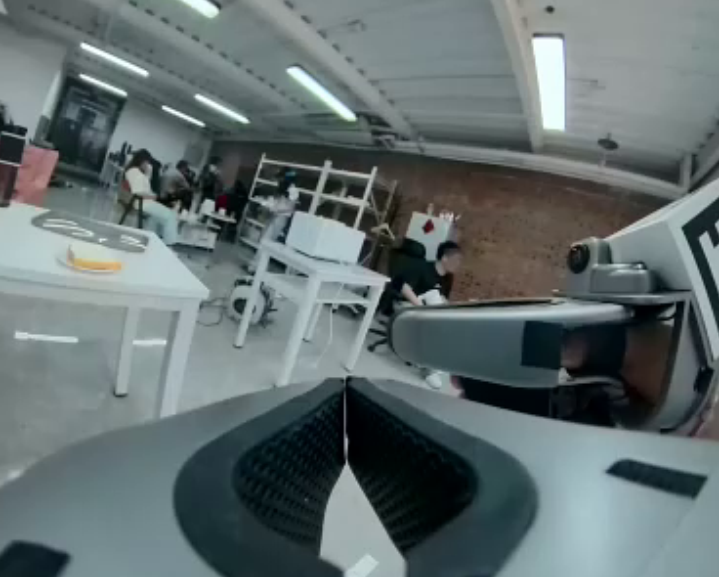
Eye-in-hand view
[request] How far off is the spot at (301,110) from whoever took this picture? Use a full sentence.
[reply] The distance between the camera and the spot at (301,110) comes out to 464 centimeters.
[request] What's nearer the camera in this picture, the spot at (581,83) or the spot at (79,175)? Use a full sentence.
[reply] Of the spot at (581,83) and the spot at (79,175), the one in front from the camera's view is the spot at (581,83).
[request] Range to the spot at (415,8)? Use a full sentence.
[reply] The spot at (415,8) is at a depth of 179 centimeters.
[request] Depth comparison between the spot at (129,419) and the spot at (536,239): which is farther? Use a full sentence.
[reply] Between the spot at (129,419) and the spot at (536,239), the greater distance from the camera belongs to the spot at (536,239).
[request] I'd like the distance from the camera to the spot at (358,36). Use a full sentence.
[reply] Along the camera's viewing axis, the spot at (358,36) is 232 centimeters out.
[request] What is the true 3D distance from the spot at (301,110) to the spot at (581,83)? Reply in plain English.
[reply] Straight-line distance, the spot at (301,110) to the spot at (581,83): 438 centimeters.
